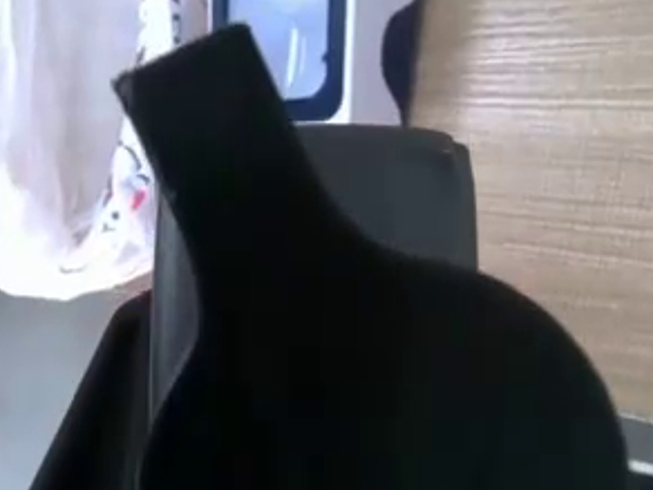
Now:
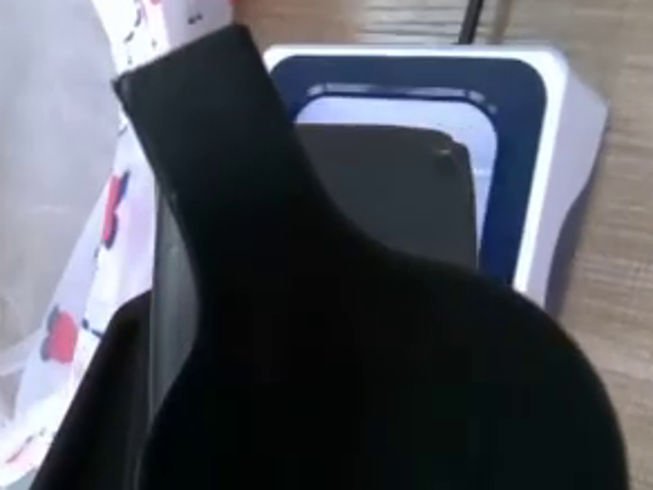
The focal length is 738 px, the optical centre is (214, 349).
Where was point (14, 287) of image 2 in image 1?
[87, 173]
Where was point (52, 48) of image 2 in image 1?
[107, 3]
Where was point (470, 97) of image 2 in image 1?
out of view
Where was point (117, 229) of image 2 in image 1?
hidden
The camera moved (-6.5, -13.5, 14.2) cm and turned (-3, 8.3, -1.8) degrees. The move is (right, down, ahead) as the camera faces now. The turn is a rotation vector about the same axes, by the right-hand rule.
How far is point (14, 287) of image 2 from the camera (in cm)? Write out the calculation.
In image 1: (87, 173)
Lens distortion: small
Corrected for the turn = (87, 173) rotated by (3, -8.3, 1.8) degrees = (-23, 118)
Disparity in y = 118 - 287 = -169 px
Pixels from centre = 118 - 349 = -231 px
Depth = (focal length * move down - pixels from centre * move ahead) / disparity = (738 * (-13.5) - (-231) * 14.2) / (-169) = (-9963 - (-3280.2)) / (-169) = -6682.8 / (-169) = 39.5 cm
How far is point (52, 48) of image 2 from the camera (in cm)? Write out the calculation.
In image 1: (107, 3)
Lens distortion: small
Corrected for the turn = (107, 3) rotated by (3, -8.3, 1.8) degrees = (3, -63)
Disparity in y = -63 - 48 = -111 px
Pixels from centre = -63 - 349 = -412 px
Depth = (focal length * move down - pixels from centre * move ahead) / disparity = (738 * (-13.5) - (-412) * 14.2) / (-111) = (-9963 - (-5850.4)) / (-111) = -4112.6 / (-111) = 37.1 cm
